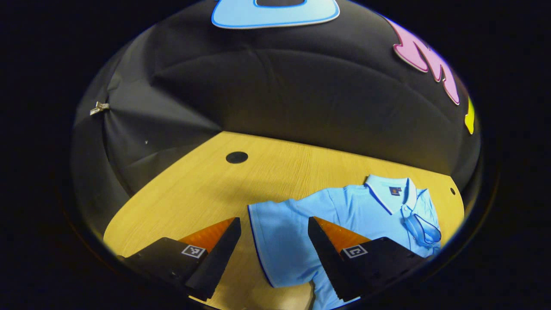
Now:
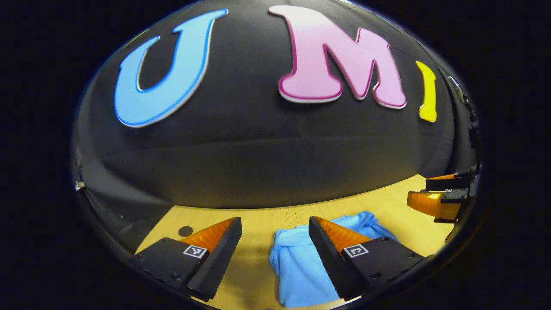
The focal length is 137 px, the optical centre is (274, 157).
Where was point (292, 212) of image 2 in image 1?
[360, 161]
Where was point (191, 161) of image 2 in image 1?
[295, 66]
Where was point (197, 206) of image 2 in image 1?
[257, 132]
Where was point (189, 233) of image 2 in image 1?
[241, 157]
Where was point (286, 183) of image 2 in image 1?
[377, 123]
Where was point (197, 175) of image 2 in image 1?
[291, 85]
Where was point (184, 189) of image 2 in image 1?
[257, 102]
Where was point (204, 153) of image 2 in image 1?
[316, 61]
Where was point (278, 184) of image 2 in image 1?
[370, 121]
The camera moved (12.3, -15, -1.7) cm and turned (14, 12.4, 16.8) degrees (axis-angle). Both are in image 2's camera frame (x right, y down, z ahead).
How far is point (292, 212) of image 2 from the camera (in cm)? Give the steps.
Match in image 1: (360, 161)
Lens distortion: too large to triangulate
Depth ≈ 38.0 cm
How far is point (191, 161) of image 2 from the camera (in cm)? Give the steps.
Match in image 1: (295, 66)
Lens distortion: too large to triangulate
Depth ≈ 26.6 cm
